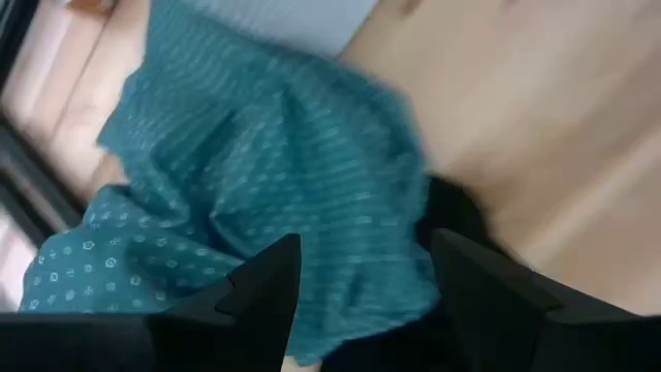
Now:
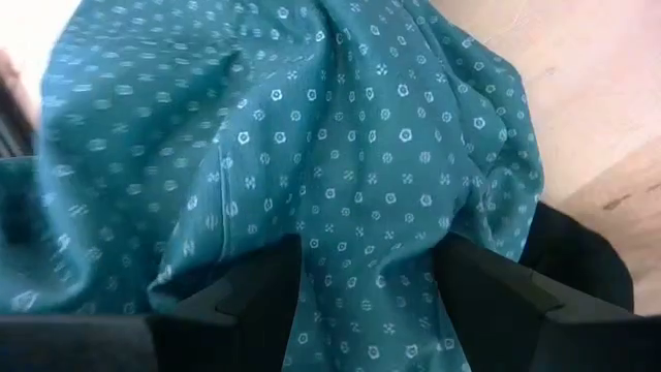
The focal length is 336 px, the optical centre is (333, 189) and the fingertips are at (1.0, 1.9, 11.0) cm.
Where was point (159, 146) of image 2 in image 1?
[203, 165]
